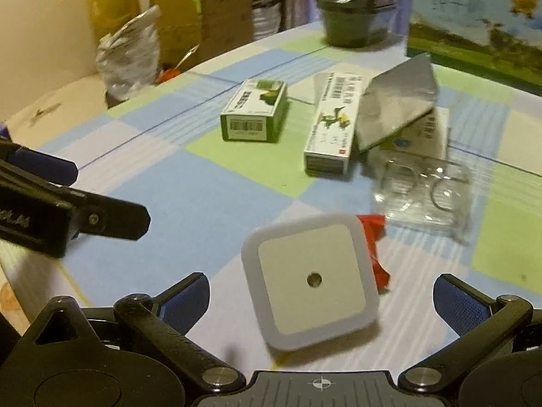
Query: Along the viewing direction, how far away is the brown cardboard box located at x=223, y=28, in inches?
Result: roughly 48.1 inches
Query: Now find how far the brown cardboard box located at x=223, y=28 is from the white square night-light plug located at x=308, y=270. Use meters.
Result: roughly 1.316 meters
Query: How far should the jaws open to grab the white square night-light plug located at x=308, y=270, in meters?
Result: roughly 0.062 meters
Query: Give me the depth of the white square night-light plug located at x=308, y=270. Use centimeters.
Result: roughly 16.7 centimeters
